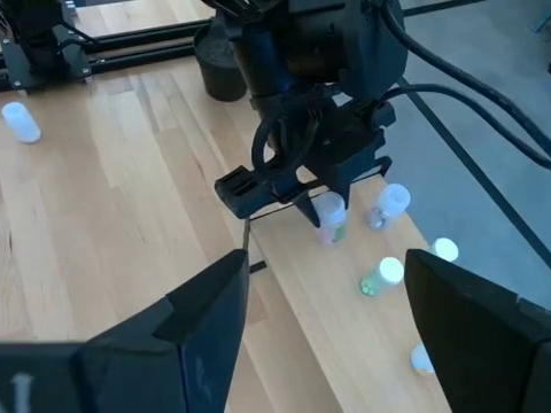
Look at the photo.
Question: What's the depth to the surface at (276, 367)?
Answer: about 50.2 cm

Question: the depth at the surface at (114, 104)?
Answer: about 67.2 cm

Question: whats closer to the camera the surface at (445, 109) or the surface at (28, 298)
Answer: the surface at (28, 298)

Question: What distance is there between the surface at (276, 367) and the surface at (82, 212)?
Answer: about 36.4 cm

Question: Range to the surface at (256, 62)?
Answer: about 28.1 cm

Question: I'm wondering how far the surface at (114, 104) is from the surface at (451, 244).
Answer: about 59.6 cm

